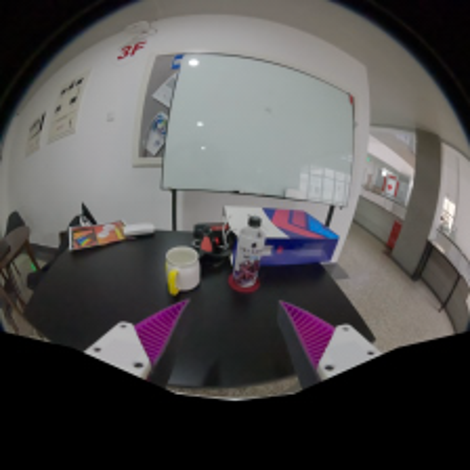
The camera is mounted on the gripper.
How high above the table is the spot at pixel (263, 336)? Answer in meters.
0.000 m
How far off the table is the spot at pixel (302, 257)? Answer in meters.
0.028 m
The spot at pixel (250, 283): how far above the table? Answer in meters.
0.017 m
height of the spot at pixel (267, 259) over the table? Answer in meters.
0.023 m
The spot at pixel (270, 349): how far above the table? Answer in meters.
0.000 m
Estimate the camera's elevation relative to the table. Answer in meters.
0.333 m
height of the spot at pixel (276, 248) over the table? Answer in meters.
0.063 m
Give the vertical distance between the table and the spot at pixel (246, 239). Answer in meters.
0.148 m
